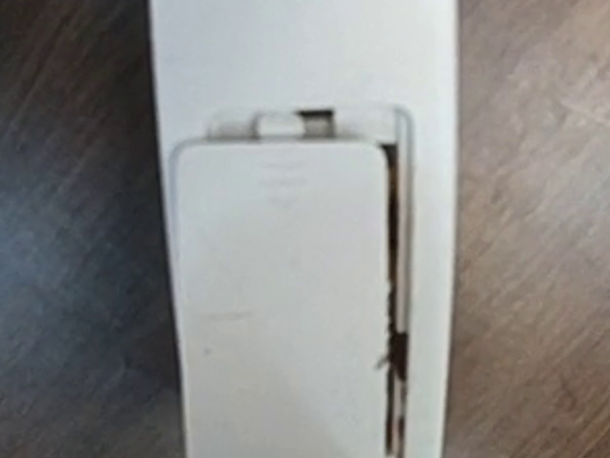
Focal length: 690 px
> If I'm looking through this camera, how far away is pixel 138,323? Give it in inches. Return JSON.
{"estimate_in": 4.3}
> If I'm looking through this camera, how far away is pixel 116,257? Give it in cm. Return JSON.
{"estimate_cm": 10.5}
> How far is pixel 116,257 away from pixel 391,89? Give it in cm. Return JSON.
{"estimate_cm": 5.2}
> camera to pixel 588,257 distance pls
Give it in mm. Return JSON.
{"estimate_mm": 109}
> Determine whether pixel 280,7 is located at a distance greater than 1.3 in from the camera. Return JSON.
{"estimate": true}
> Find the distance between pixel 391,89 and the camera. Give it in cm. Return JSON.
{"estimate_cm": 7.7}
